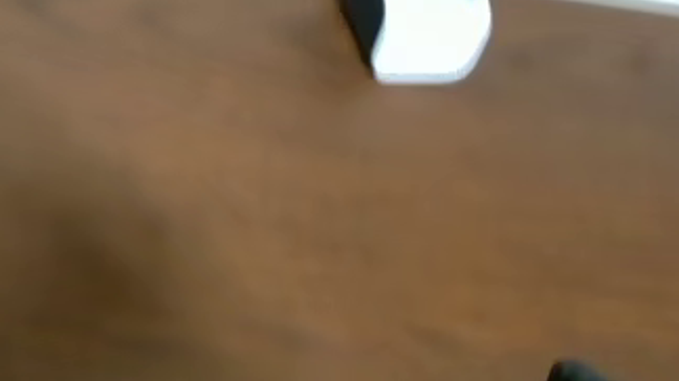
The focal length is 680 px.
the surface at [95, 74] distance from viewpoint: 0.421 meters
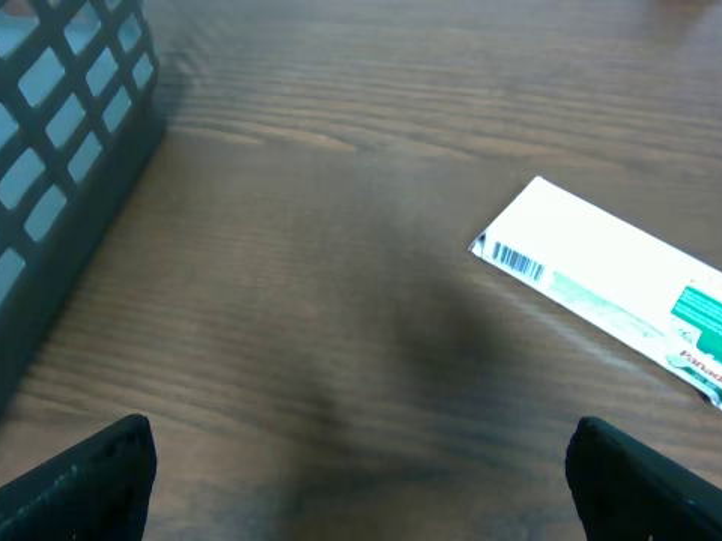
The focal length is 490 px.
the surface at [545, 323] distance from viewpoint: 0.234 meters
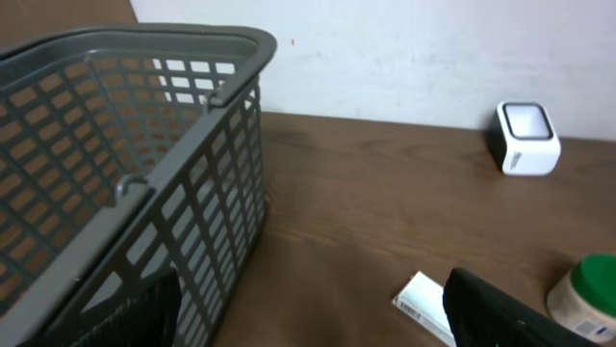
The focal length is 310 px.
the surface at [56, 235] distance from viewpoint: 0.398 meters
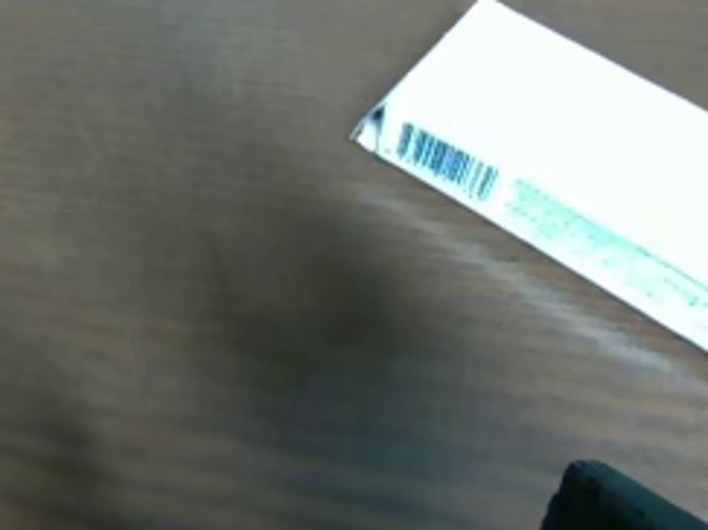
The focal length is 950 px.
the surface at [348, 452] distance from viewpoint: 0.219 meters
